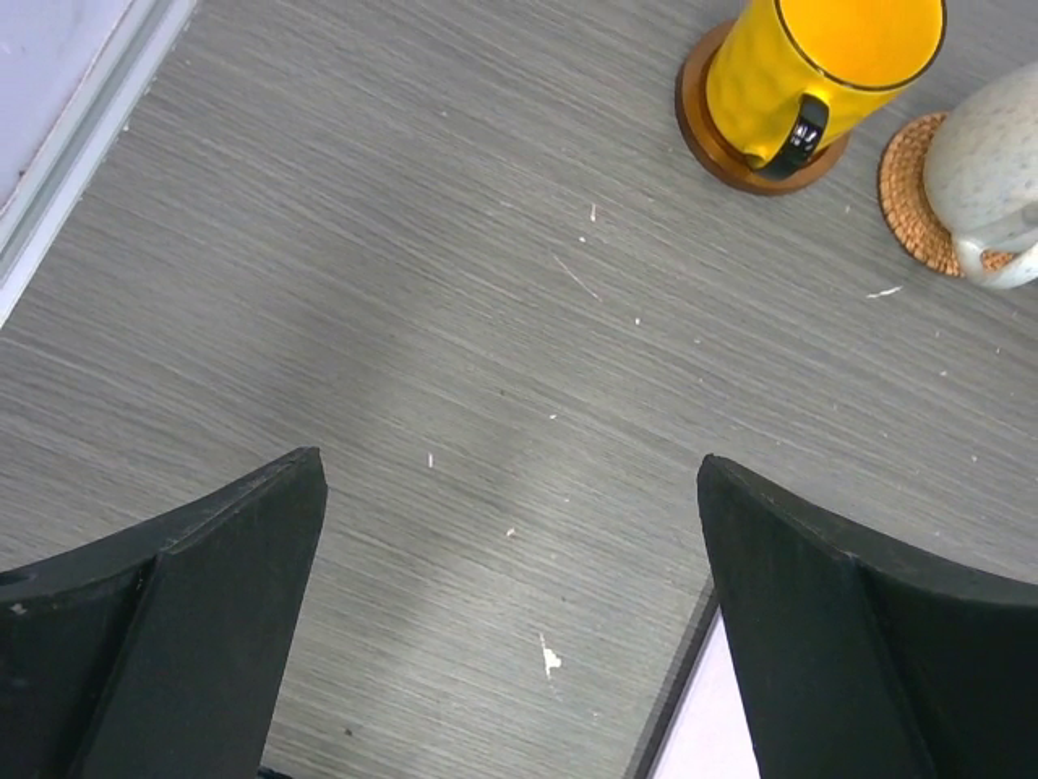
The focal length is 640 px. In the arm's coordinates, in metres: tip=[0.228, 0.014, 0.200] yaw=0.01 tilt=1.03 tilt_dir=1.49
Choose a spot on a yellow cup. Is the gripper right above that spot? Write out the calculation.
Yellow cup: pixel (802, 68)
Where the gripper would land: (454, 474)
Gap right in the image ~ 0.147 m
Gap up in the image ~ 0.185 m
Image right, in the arm's axes = (cos(yaw), sin(yaw)) = (cos(0.01), sin(0.01)) = (1.000, 0.010)
Image up, in the arm's axes = (-sin(yaw), cos(yaw)) = (-0.010, 1.000)
Move = gap right * image right + gap up * image up = 0.147 * (1.000, 0.010) + 0.185 * (-0.010, 1.000) = (0.145, 0.186) m
Target = tip + move = (0.228, 0.014) + (0.145, 0.186) = (0.373, 0.200) m
Length of the move = sqrt(0.145**2 + 0.186**2) = 0.236 m
Lined up (within 0.02 m)? 0.236 >= 0.02, so no
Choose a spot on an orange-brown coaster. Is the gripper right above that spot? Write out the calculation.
Orange-brown coaster: pixel (917, 228)
Where the gripper would land: (454, 474)
Gap right in the image ~ 0.278 m
Gap up in the image ~ 0.153 m
Image right, in the arm's axes = (cos(yaw), sin(yaw)) = (cos(0.01), sin(0.01)) = (1.000, 0.010)
Image up, in the arm's axes = (-sin(yaw), cos(yaw)) = (-0.010, 1.000)
Move = gap right * image right + gap up * image up = 0.278 * (1.000, 0.010) + 0.153 * (-0.010, 1.000) = (0.276, 0.156) m
Target = tip + move = (0.228, 0.014) + (0.276, 0.156) = (0.504, 0.170) m
Length of the move = sqrt(0.276**2 + 0.156**2) = 0.317 m
Lined up (within 0.02 m)? 0.317 >= 0.02, so no
